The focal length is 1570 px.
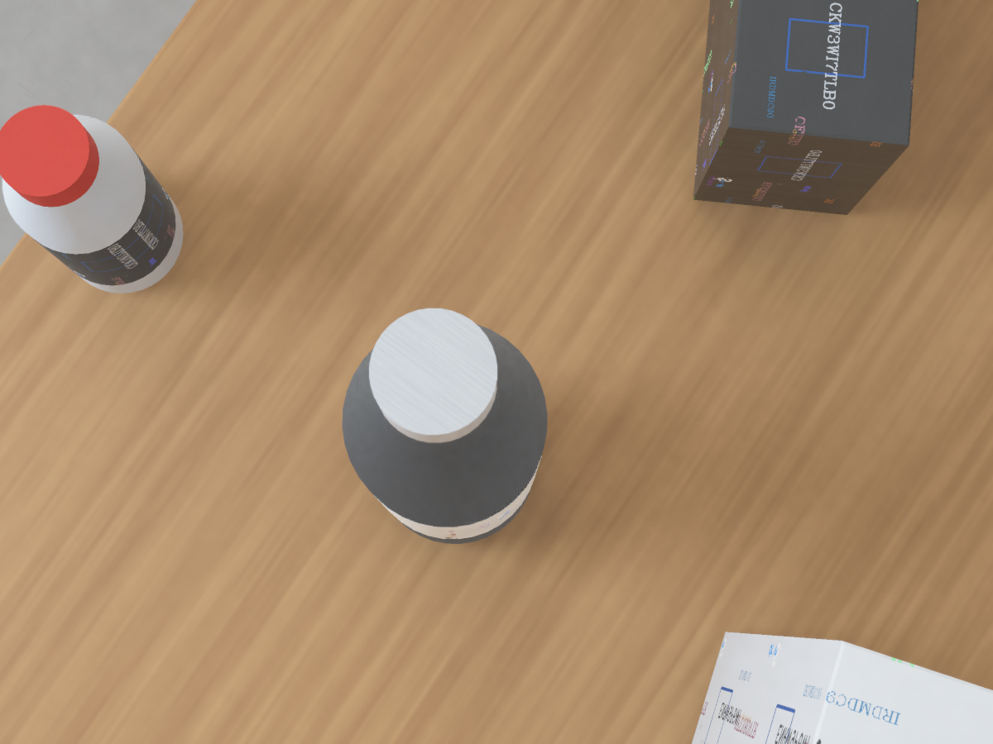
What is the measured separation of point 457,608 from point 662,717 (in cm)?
8.6

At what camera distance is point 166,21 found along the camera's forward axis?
4.568 feet

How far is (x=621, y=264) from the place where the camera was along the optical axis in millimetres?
606

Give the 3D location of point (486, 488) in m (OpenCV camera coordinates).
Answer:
(-0.003, 0.033, 0.439)

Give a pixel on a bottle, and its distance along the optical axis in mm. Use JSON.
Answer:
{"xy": [445, 426], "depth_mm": 364}

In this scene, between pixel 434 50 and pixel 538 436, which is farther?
pixel 434 50

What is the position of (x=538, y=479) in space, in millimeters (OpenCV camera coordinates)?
(16, 41, 593)

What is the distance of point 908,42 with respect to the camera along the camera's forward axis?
52.2cm

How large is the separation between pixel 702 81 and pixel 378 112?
12.8 cm

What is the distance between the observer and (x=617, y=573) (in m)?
0.588

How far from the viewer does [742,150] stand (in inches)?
21.33

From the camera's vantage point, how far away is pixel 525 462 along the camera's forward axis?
0.447 metres

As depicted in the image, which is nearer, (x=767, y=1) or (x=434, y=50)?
(x=767, y=1)

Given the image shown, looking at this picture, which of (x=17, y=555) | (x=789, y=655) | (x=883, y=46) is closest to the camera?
(x=789, y=655)

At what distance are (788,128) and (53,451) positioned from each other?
296mm

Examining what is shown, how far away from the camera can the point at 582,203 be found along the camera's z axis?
2.000 ft

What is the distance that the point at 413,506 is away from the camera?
17.55 inches

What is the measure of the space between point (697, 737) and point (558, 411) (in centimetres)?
13.1
